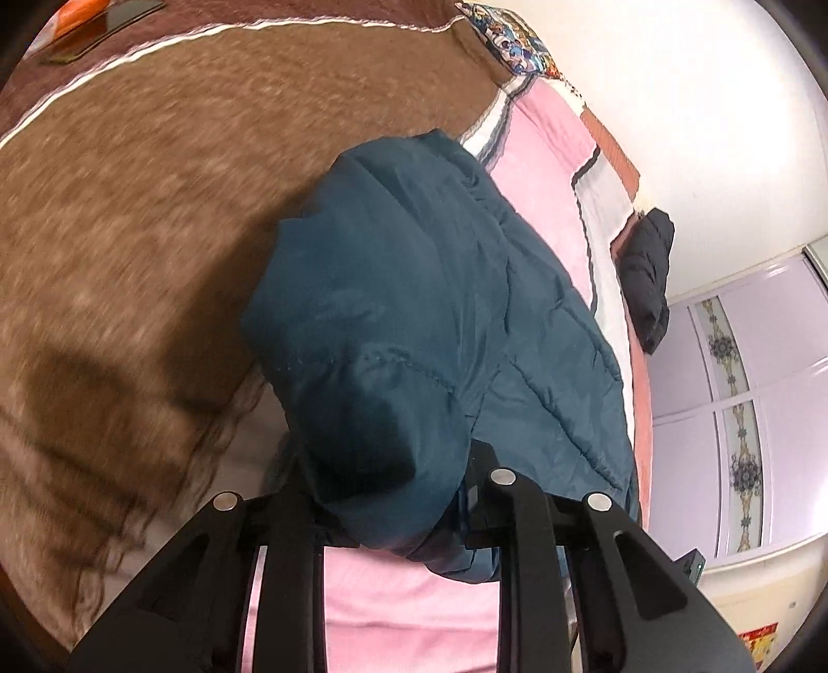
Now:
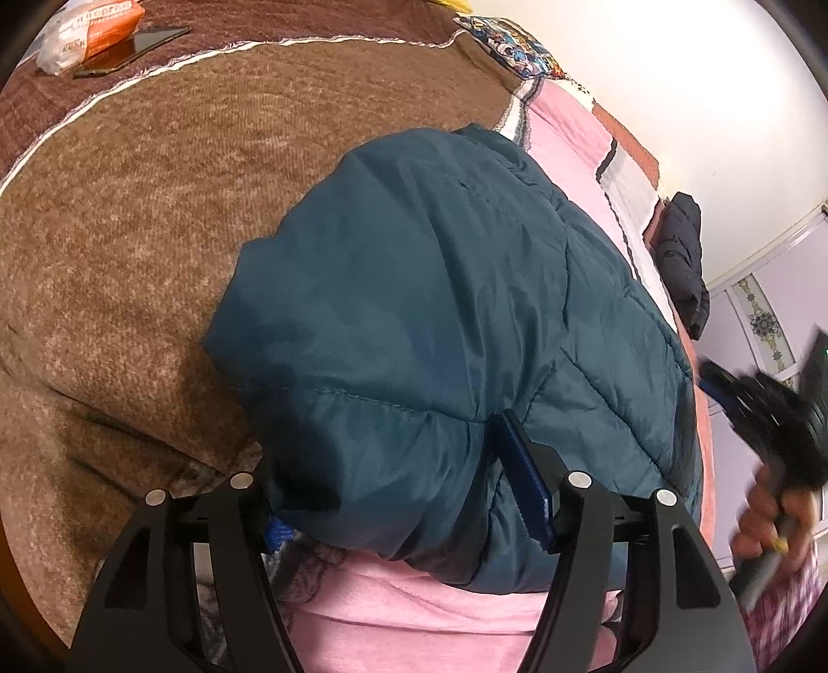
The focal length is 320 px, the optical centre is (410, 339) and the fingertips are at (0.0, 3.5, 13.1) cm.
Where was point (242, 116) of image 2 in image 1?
[187, 128]
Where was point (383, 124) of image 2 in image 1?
[340, 133]
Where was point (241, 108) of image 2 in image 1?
[189, 117]
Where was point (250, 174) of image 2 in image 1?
[186, 204]
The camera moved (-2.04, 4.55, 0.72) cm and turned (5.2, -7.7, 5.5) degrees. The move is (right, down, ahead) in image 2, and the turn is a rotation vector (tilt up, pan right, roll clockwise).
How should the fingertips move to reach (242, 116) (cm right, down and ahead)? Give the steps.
In image 1: (187, 128)
Lens distortion: too large to triangulate
Depth: about 16.2 cm
Right of the camera: about -12.0 cm
Down from the camera: about -15.8 cm
Offset = (right, down, depth) - fingertips = (-12.0, -15.8, 16.2) - (0.0, 3.5, 13.1) = (-12.0, -19.3, 3.1) cm
If I closed now, would that point be between the fingertips? no
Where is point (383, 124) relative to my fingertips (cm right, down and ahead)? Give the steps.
In image 1: (340, 133)
Lens distortion: too large to triangulate
Depth: about 24.2 cm
Right of the camera: about -2.4 cm
Down from the camera: about -19.5 cm
Offset = (right, down, depth) - fingertips = (-2.4, -19.5, 24.2) - (0.0, 3.5, 13.1) = (-2.4, -23.0, 11.1) cm
If I closed now, would that point be between the fingertips? no
